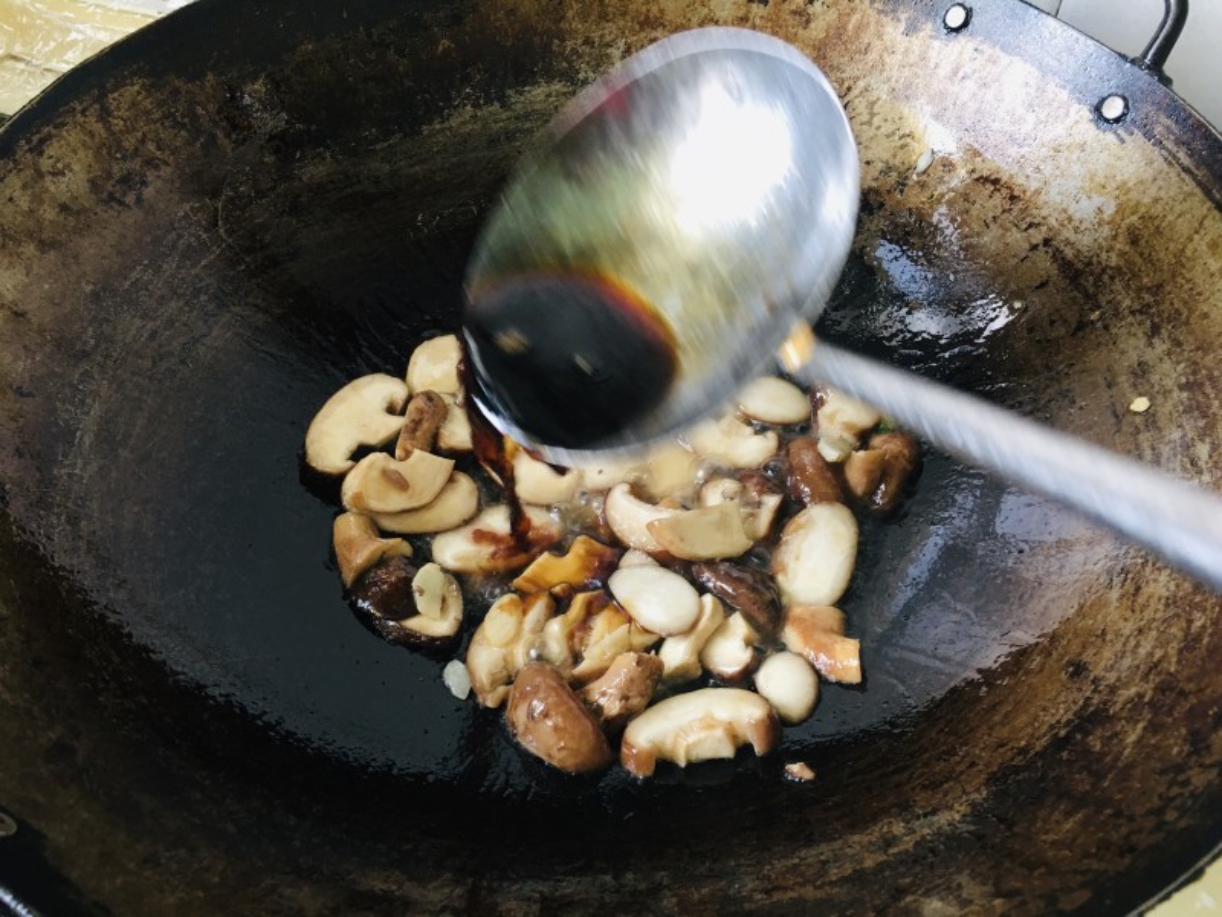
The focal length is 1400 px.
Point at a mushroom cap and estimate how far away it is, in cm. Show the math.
Location: (355, 422)
Opposite edges: (307, 463), (402, 381)
Size in pixels = sqrt((402 - 307)**2 + (463 - 381)**2) = 125 px
Physical size ~ 3.8 cm
Distance from the camera = focal length * physical size / size in pixels = 1400 * 3.8 / 125 = 42.6 cm
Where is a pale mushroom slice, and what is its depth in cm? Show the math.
Location: (698, 729)
Opposite edges: (620, 745), (775, 712)
Size in pixels = sqrt((775 - 620)**2 + (745 - 712)**2) = 158 px
Physical size ~ 4.2 cm
Distance from the camera = focal length * physical size / size in pixels = 1400 * 4.2 / 158 = 37.2 cm
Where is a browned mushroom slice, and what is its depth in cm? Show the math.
Location: (494, 543)
Opposite edges: (433, 555), (559, 529)
Size in pixels = sqrt((559 - 433)**2 + (555 - 529)**2) = 129 px
Physical size ~ 3.8 cm
Distance from the camera = focal length * physical size / size in pixels = 1400 * 3.8 / 129 = 41.2 cm
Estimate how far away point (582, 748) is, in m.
0.364
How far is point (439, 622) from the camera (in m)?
0.396
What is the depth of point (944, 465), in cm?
42.9
